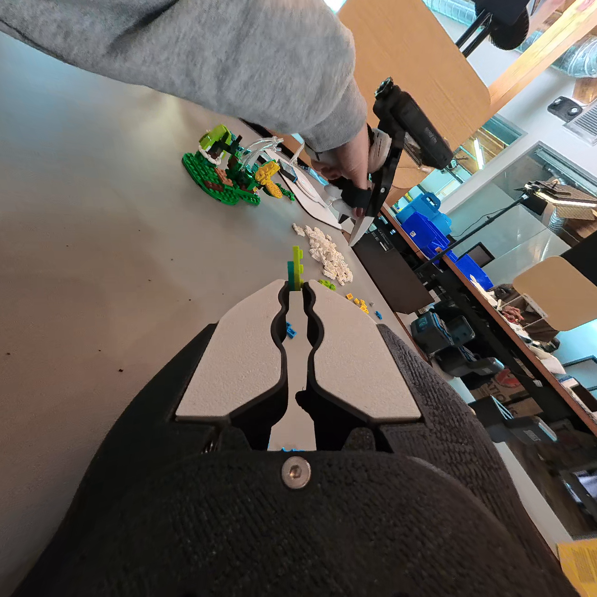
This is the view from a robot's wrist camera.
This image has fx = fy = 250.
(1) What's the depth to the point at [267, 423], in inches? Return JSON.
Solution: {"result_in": 2.9}
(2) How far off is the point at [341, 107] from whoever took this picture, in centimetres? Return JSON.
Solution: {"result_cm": 24.6}
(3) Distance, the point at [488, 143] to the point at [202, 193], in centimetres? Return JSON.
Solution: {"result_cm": 488.0}
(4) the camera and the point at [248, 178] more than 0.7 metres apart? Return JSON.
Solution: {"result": false}
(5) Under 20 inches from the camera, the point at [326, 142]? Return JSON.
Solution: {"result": true}
